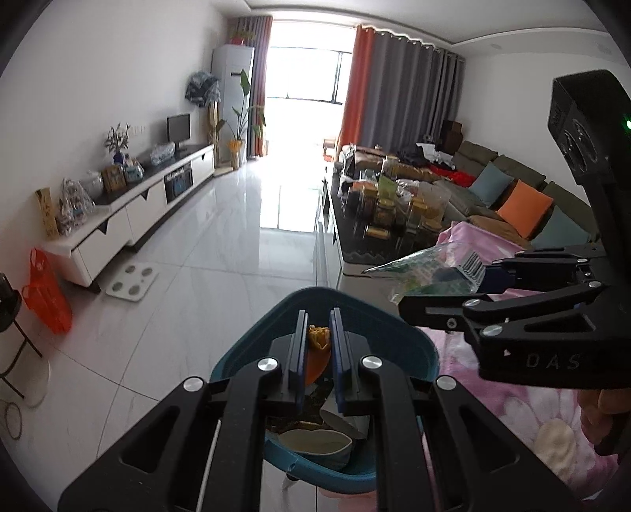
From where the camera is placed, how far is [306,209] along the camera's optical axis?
2.163 meters

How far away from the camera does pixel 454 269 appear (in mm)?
130

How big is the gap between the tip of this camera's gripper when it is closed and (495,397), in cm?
17.4

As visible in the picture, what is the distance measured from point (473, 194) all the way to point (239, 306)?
7.331ft

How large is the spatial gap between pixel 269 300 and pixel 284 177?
2.082 meters

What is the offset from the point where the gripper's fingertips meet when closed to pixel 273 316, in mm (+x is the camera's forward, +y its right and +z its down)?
(129, -48, 33)

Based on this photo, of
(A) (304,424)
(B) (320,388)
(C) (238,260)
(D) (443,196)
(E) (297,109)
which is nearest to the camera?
(A) (304,424)

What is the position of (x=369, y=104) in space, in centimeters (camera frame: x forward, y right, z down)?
(305.1, 77.2, -224.5)

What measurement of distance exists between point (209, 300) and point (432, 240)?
109.0cm

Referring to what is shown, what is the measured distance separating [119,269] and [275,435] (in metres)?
1.504

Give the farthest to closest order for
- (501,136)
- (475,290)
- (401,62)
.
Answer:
(401,62) → (501,136) → (475,290)

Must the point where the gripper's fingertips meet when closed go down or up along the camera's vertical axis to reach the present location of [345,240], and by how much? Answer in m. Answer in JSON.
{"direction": "up", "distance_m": 0.092}

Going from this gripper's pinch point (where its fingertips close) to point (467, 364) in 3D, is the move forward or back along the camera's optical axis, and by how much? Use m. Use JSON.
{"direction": "forward", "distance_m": 0.036}

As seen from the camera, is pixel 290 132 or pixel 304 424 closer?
pixel 304 424

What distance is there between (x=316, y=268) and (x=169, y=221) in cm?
127.9

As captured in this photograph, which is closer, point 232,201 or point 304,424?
point 304,424

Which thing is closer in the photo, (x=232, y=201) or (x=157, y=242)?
(x=157, y=242)

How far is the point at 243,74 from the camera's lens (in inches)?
94.02

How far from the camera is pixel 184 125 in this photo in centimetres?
208.0

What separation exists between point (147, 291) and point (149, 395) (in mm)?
619

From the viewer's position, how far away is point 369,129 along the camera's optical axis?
325.3cm

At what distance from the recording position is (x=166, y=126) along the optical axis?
1.857 meters

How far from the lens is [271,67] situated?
288.3 cm

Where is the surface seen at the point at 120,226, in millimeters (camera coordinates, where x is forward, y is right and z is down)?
(1111, -1208, -175)

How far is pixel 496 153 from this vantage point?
2016mm

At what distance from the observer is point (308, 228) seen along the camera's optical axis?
6.155ft

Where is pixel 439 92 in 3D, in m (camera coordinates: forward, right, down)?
(2.818, 1.932, -2.573)
